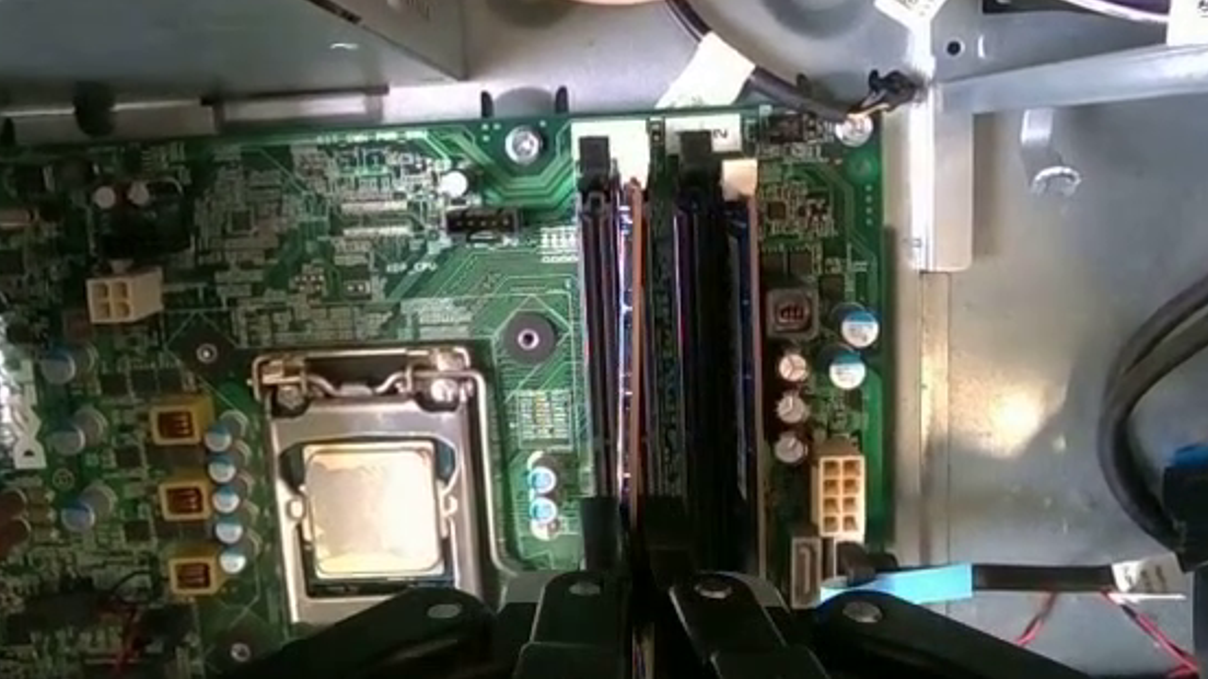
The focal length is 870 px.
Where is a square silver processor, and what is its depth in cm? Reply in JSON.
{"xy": [370, 493], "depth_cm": 19.9}
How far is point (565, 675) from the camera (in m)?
0.09
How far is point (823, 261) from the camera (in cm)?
19.3
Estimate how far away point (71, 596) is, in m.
0.21
